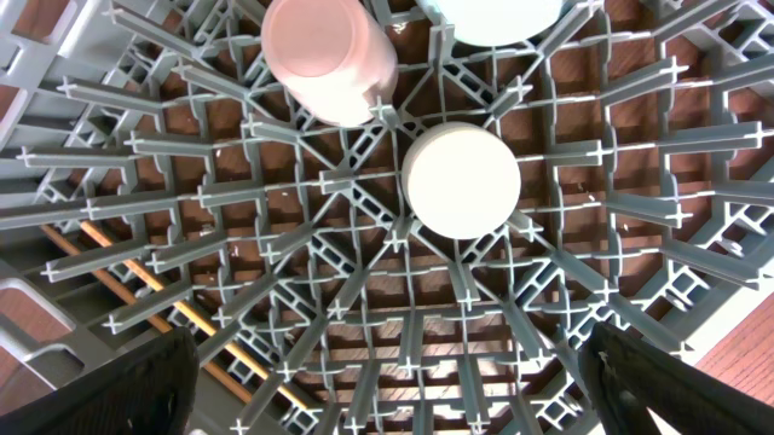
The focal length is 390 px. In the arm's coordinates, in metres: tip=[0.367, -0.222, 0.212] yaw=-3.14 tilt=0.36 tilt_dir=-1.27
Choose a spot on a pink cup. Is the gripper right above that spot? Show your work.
Pink cup: pixel (331, 59)
Going straight down, the gripper lands at: (415, 238)
Gap right in the image ≈ -0.039 m
Gap up in the image ≈ 0.103 m
Image right, in the arm's axes = (cos(yaw), sin(yaw)) = (cos(-3.14), sin(-3.14)) = (-1.000, -0.002)
Image up, in the arm's axes = (-sin(yaw), cos(yaw)) = (0.002, -1.000)
Move = gap right × image right + gap up × image up = -0.039 × (-1.000, -0.002) + 0.103 × (0.002, -1.000) = (0.039, -0.103) m
Goal = tip + move = (0.367, -0.222) + (0.039, -0.103) = (0.406, -0.325) m
Length of the move = √(0.039² + (-0.103)²) = 0.110 m
Lined up (within 0.02 m)? 0.110 ≥ 0.02, so no
